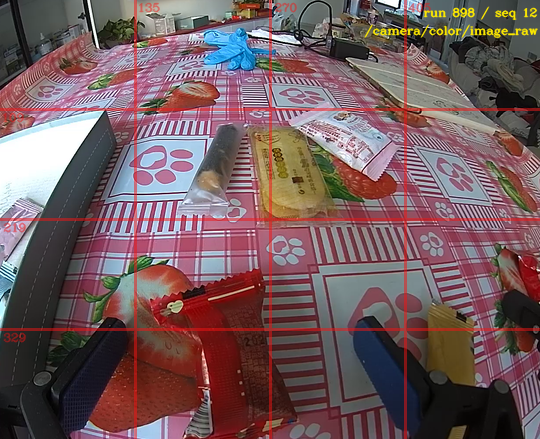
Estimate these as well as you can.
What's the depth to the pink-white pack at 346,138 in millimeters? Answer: 186 millimetres
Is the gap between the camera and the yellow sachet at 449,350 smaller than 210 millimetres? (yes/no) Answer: Yes
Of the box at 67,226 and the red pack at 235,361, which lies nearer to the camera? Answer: The red pack
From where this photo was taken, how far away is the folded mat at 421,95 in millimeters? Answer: 318 millimetres
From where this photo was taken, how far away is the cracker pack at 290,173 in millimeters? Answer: 156 millimetres
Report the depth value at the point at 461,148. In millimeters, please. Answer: 250 millimetres
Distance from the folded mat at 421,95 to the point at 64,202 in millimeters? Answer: 428 millimetres
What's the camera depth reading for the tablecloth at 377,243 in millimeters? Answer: 146 millimetres
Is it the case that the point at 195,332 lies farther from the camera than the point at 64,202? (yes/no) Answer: No
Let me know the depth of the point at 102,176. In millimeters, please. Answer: 165 millimetres
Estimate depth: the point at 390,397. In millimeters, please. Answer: 69 millimetres
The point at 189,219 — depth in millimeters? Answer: 146 millimetres
